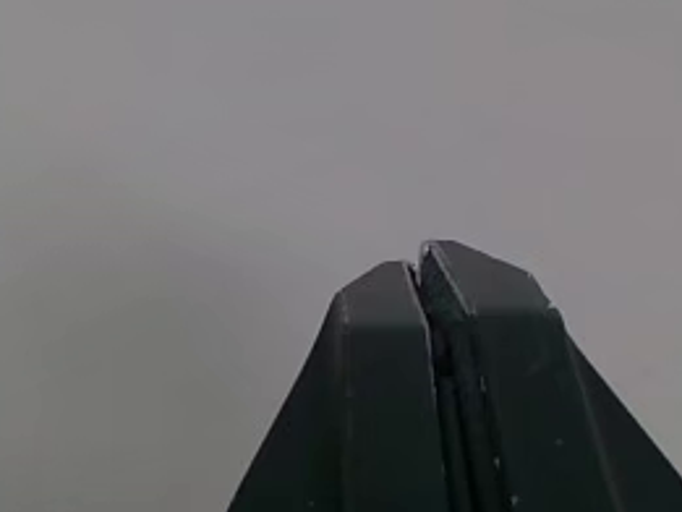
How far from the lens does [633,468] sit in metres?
0.07

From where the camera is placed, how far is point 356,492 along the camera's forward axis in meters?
0.06

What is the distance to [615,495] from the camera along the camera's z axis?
6.5 centimetres

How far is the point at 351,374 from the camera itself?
7.1 cm
